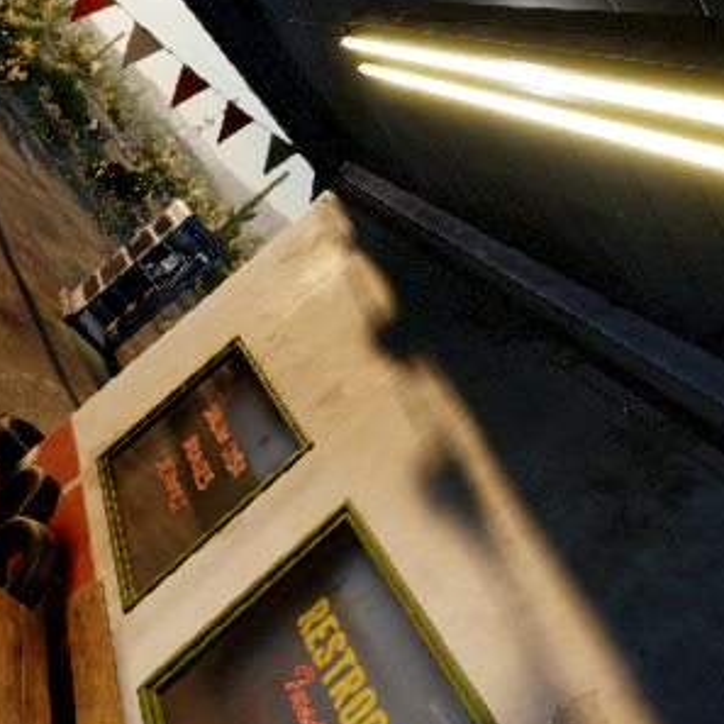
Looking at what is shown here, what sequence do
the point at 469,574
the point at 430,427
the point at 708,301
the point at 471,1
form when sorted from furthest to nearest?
the point at 430,427, the point at 469,574, the point at 708,301, the point at 471,1

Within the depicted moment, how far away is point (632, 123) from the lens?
8.00 feet

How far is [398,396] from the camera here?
16.5 feet

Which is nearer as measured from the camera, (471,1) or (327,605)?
(471,1)

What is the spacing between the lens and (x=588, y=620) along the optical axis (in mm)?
3580

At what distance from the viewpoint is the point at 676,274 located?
11.1ft

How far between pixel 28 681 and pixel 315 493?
1939 mm

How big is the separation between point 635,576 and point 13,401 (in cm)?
697

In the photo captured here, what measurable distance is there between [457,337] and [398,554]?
1.44 m

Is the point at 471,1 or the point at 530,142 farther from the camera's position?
the point at 530,142

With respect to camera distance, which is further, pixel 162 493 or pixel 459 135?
pixel 162 493

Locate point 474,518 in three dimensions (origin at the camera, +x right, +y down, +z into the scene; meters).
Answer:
(0.53, 0.73, 4.18)

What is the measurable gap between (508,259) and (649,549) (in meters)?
1.95

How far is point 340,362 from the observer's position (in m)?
5.57

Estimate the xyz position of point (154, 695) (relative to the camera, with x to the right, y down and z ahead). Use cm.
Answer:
(-117, 179, 460)

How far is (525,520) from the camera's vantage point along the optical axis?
402 cm

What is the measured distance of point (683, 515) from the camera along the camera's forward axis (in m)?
3.63

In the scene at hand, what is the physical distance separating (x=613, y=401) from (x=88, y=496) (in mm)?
4090

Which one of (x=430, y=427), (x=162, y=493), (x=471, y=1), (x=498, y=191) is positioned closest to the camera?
(x=471, y=1)

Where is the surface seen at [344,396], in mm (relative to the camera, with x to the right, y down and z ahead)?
(-133, 191, 5315)

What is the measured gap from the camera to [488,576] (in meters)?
3.95

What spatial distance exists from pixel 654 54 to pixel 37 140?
25.6 metres

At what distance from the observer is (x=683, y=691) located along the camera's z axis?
3.25 m
